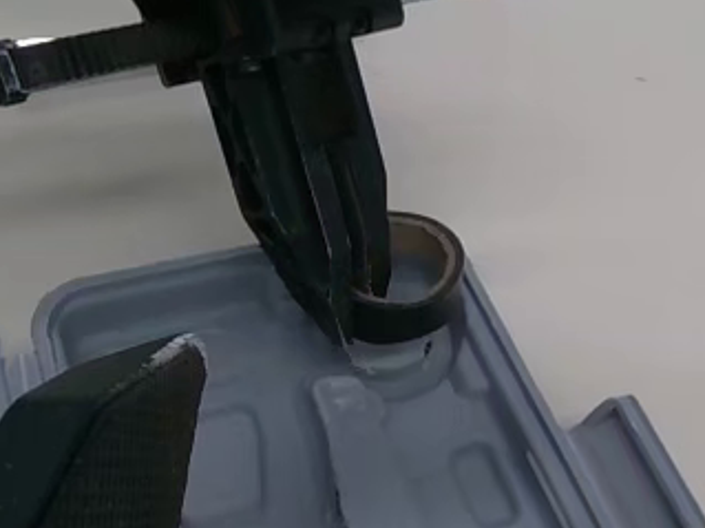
> Of pixel x=162, y=358 and the roll seen at x=418, y=248, which has the smaller depth? Use a full sentence.
Between pixel x=162, y=358 and the roll seen at x=418, y=248, the one closer to the camera is pixel x=162, y=358.
> Of the two, pixel x=18, y=447 and pixel x=387, y=365, which one is farther back? Use a full sentence.
Of pixel x=18, y=447 and pixel x=387, y=365, the one farther from the camera is pixel x=387, y=365.
> From this vantage point, how far off is pixel x=166, y=286? Use a full sentence.
The z-distance from the camera to pixel x=166, y=286 is 23.8 centimetres.
> How far is pixel x=226, y=118 from the roll seen at x=418, y=248? Tell me briefly.
Straight-line distance, pixel x=226, y=118 to the roll seen at x=418, y=248: 6.5 centimetres.
> depth from camera for pixel x=531, y=456
Use a full sentence.
The camera sees pixel x=531, y=456 at a depth of 22.3 centimetres.
